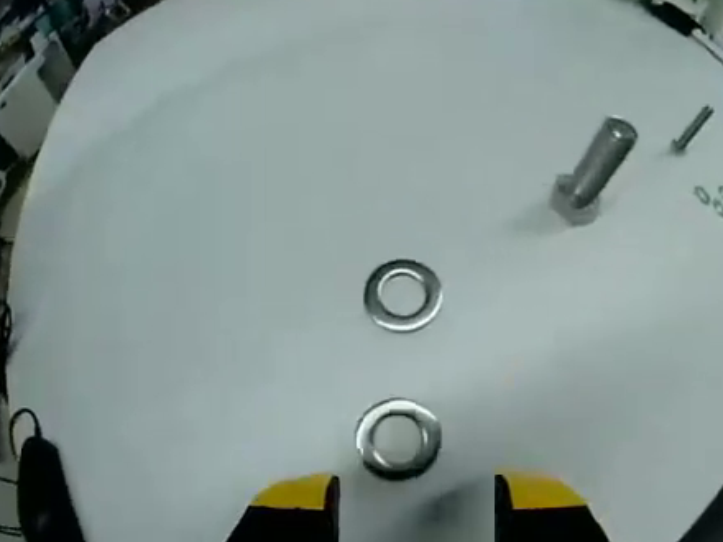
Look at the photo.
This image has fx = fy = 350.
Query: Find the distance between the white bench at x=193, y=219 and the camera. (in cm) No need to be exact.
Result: 20 centimetres from the camera.
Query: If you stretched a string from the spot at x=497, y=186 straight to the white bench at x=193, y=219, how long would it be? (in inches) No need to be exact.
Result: I get 7 inches.
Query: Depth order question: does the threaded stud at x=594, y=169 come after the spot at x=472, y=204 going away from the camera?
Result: nope
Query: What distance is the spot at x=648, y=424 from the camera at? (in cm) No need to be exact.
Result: Close to 12 centimetres.
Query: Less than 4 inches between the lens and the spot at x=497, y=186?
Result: nope
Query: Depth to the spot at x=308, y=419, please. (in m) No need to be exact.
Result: Roughly 0.14 metres from the viewpoint.
